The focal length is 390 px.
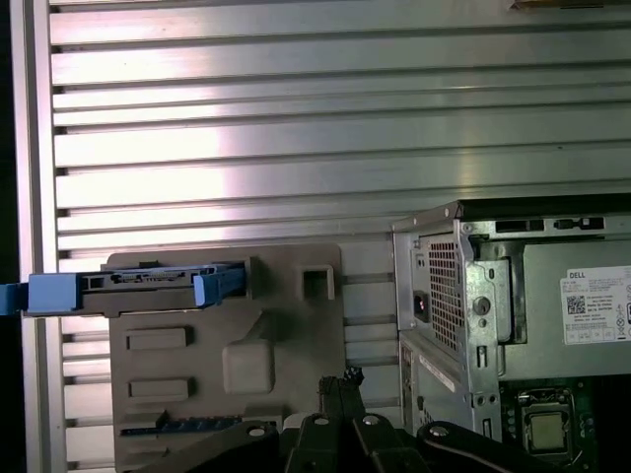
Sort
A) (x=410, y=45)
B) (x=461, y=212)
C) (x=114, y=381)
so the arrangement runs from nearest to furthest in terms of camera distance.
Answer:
(x=461, y=212)
(x=114, y=381)
(x=410, y=45)

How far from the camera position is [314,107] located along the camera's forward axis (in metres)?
0.379

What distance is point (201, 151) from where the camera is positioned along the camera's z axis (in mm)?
376

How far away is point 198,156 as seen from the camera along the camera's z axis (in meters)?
0.375

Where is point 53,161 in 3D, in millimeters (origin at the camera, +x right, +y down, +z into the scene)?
(-253, -77, 372)

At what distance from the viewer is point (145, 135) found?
0.375 m

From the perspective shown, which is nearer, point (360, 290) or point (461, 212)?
point (461, 212)

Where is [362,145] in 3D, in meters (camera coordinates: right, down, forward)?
(0.045, -0.093, 0.379)

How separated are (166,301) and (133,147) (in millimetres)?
222

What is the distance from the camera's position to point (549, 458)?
35.2 cm

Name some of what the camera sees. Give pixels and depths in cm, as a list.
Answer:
- grey holder (287, 326): 36.6 cm
- disk (149, 286): 21.6 cm

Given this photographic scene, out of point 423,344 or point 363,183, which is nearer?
point 423,344

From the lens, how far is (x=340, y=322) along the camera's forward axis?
1.209 feet

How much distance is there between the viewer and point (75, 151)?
1.224 feet

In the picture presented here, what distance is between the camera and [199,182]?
1.230 ft

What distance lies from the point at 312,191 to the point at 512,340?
22.6 centimetres

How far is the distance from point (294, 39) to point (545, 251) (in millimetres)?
300

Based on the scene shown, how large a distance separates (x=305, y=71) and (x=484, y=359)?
0.304 m
